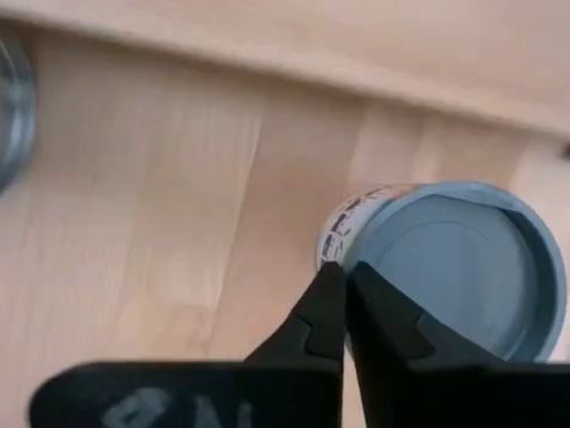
> I'd like the distance from the camera to the spot at pixel 50,181. Answer in m.
Approximately 0.18 metres
> Need the farther of the spot at pixel 420,303 and the spot at pixel 312,128 from the camera.
The spot at pixel 312,128
> I need to know which is nearer the camera, the spot at pixel 390,297 or the spot at pixel 532,137.
The spot at pixel 390,297
> Measure the straight-line distance from the spot at pixel 13,220 to the spot at pixel 390,297. Answer in m.
Approximately 0.18 metres
> The spot at pixel 420,303 from the spot at pixel 532,137, distance? Answer in m.
Approximately 0.15 metres
> How far away from the viewer does the spot at pixel 13,220 sit? Answer in m.
Approximately 0.18 metres
> At what distance from the camera does the spot at pixel 45,79 appear? Answer in m.
Approximately 0.17 metres
